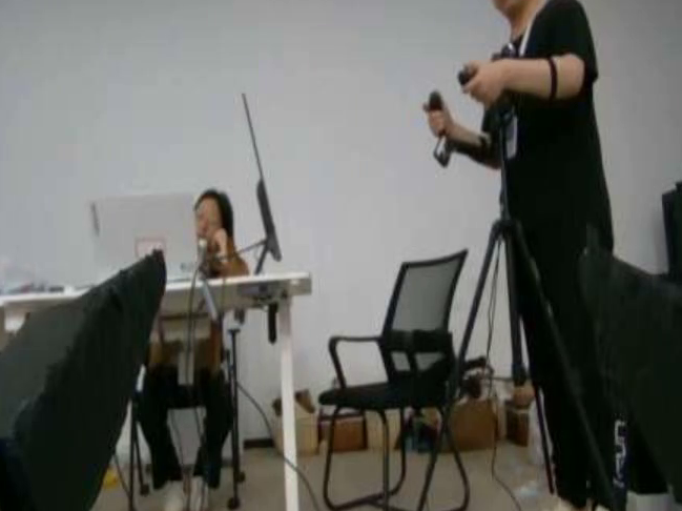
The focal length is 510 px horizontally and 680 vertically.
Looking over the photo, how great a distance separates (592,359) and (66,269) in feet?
11.377

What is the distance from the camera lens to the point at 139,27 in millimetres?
3852

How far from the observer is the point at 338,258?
3885mm

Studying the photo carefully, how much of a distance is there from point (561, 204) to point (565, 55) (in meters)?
0.347

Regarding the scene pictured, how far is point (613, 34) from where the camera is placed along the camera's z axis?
13.726 feet

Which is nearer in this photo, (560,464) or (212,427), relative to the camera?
(560,464)

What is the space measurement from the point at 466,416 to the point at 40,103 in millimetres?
3441

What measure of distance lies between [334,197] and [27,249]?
2.242 meters

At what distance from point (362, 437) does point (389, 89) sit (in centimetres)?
198.8

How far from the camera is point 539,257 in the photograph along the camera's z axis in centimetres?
167.2

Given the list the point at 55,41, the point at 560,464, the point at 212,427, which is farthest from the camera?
the point at 55,41

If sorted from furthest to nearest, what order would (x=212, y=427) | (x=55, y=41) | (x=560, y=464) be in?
(x=55, y=41)
(x=212, y=427)
(x=560, y=464)

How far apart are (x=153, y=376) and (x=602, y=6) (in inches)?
157.72

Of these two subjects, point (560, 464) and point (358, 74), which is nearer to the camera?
point (560, 464)

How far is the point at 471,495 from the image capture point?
2.383 meters

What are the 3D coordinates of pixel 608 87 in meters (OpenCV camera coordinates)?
(2.146, -1.006, 4.133)

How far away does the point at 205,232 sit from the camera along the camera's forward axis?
232.2 cm

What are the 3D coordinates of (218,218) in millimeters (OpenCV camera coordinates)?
(-569, -128, 2367)

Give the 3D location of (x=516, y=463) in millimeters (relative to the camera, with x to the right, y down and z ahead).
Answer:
(979, 871, 2841)

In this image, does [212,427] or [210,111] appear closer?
[212,427]

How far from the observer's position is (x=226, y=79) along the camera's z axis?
3.892 meters

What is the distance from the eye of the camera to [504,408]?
3.527 m

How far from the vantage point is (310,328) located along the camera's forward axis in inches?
150.82
